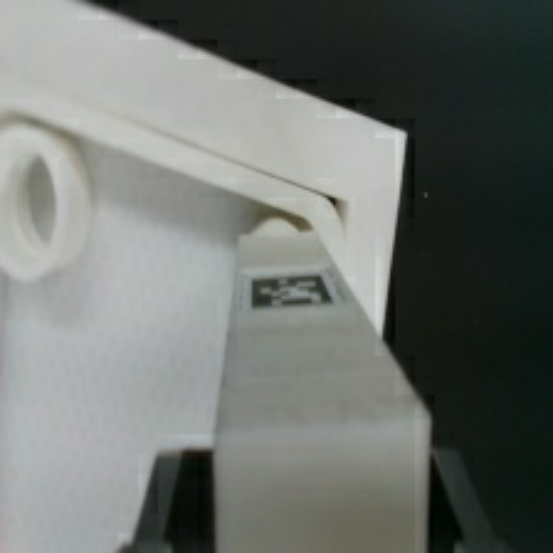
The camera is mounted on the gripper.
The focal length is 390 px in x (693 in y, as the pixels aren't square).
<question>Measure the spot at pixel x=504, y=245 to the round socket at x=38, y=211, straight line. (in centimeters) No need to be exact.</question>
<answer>Approximately 22 centimeters</answer>
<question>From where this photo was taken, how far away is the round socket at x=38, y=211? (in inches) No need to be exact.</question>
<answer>Approximately 7 inches</answer>
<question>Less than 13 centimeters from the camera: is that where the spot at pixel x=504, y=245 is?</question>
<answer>No</answer>
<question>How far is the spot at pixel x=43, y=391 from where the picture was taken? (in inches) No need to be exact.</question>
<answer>Approximately 7 inches</answer>
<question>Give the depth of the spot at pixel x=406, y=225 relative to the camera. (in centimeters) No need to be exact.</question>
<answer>Approximately 19 centimeters</answer>
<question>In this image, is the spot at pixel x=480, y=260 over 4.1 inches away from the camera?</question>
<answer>Yes</answer>
